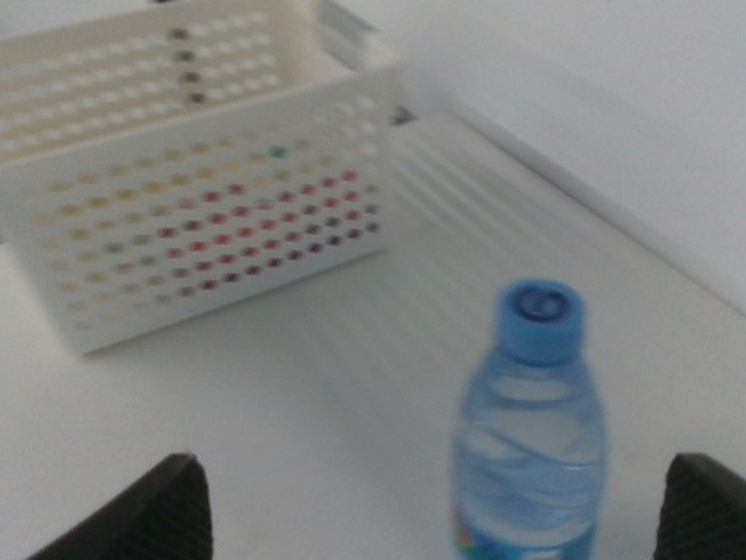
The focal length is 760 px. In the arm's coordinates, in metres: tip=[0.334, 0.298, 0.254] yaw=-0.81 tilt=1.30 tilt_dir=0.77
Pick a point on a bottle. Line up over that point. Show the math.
Bottle: pixel (530, 453)
Going straight down, the gripper lands: below the image
Gap right in the image ~ 0.043 m
Gap up in the image ~ 0.130 m
Image right, in the arm's axes = (cos(yaw), sin(yaw)) = (cos(-0.81), sin(-0.81)) = (0.689, -0.724)
Image up, in the arm's axes = (-sin(yaw), cos(yaw)) = (0.724, 0.689)
Move = gap right * image right + gap up * image up = 0.043 * (0.689, -0.724) + 0.130 * (0.724, 0.689) = (0.124, 0.058) m
Goal = tip + move = (0.334, 0.298) + (0.124, 0.058) = (0.458, 0.356) m
Distance to move = sqrt(0.124**2 + 0.058**2) = 0.137 m
Lined up before the move (within 0.02 m)? 0.137 >= 0.02, so no
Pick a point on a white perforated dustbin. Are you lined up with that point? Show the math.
White perforated dustbin: pixel (181, 170)
Going straight down, the gripper lands: below the image
Gap right in the image ~ -0.133 m
Gap up in the image ~ 0.314 m
Image right, in the arm's axes = (cos(yaw), sin(yaw)) = (cos(-0.81), sin(-0.81)) = (0.689, -0.724)
Image up, in the arm's axes = (-sin(yaw), cos(yaw)) = (0.724, 0.689)
Move = gap right * image right + gap up * image up = -0.133 * (0.689, -0.724) + 0.314 * (0.724, 0.689) = (0.136, 0.313) m
Goal = tip + move = (0.334, 0.298) + (0.136, 0.313) = (0.470, 0.611) m
Distance to move = sqrt(0.136**2 + 0.313**2) = 0.341 m
Lined up (within 0.02 m)? 0.341 >= 0.02, so no
